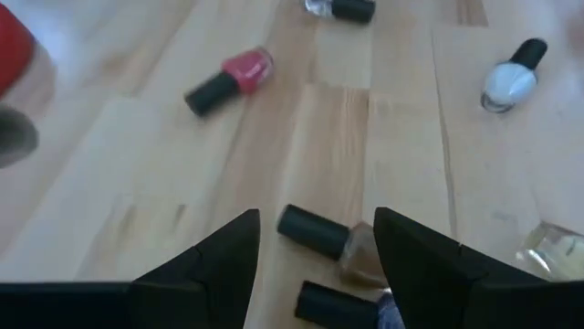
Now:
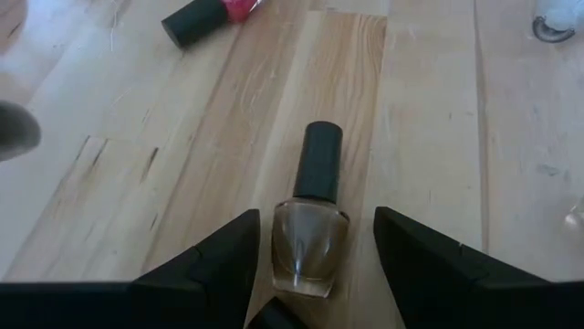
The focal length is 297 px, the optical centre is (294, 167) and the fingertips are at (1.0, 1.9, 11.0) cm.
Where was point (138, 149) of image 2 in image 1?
[167, 206]
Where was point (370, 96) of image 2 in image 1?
[360, 156]
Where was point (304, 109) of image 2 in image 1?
[306, 168]
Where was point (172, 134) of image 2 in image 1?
[197, 192]
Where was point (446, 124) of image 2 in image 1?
[421, 179]
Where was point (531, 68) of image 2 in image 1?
[483, 132]
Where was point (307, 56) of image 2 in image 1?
[306, 122]
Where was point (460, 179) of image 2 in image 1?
[435, 226]
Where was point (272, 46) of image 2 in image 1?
[277, 114]
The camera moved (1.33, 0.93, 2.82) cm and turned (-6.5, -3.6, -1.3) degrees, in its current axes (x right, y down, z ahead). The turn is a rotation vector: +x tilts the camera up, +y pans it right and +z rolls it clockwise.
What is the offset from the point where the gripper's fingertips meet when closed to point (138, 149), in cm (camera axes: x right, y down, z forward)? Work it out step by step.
Same point in image 1: (167, 206)
Lens distortion: small
Corrected for the turn = (167, 206) rotated by (6.5, 3.6, 1.3) degrees = (189, 169)
Parallax in x = 189 - 138 = 51 px
Pixels from centre = 189 - 294 = -105 px
Depth = (focal length · move right - pixels from centre · move ahead) / parallax = (297 · 1.33 - (-105) · 2.82) / 51 = (395.01 - (-296.1)) / 51 = 691.11 / 51 = 13.6 cm
Right of the camera = (x - centre x) · depth / focal length = (138 - 294) · 13.6 / 297 = -7.1 cm
Down from the camera = (y - centre y) · depth / focal length = (149 - 167) · 13.6 / 297 = -0.8 cm
From the fingertips = (right, down, depth) - fingertips = (-7.1, -0.8, 13.6) - (1.0, 1.9, 11.0) = (-8.1, -2.7, 2.6) cm
Between the fingers? no
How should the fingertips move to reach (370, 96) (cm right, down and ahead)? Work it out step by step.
Same point in image 1: (360, 156)
Lens distortion: small
Corrected for the turn = (360, 156) rotated by (6.5, 3.6, 1.3) degrees = (381, 123)
Parallax in y = 123 - 96 = 27 px
Pixels from centre = 123 - 167 = -44 px
Depth = (focal length · move down - pixels from centre · move ahead) / parallax = (297 · 0.93 - (-44) · 2.82) / 27 = (276.21 - (-124.08)) / 27 = 400.29 / 27 = 14.8 cm
Right of the camera = (x - centre x) · depth / focal length = (370 - 294) · 14.8 / 297 = 3.8 cm
Down from the camera = (y - centre y) · depth / focal length = (96 - 167) · 14.8 / 297 = -3.5 cm
From the fingertips = (right, down, depth) - fingertips = (3.8, -3.5, 14.8) - (1.0, 1.9, 11.0) = (2.8, -5.4, 3.8) cm
Between the fingers? no
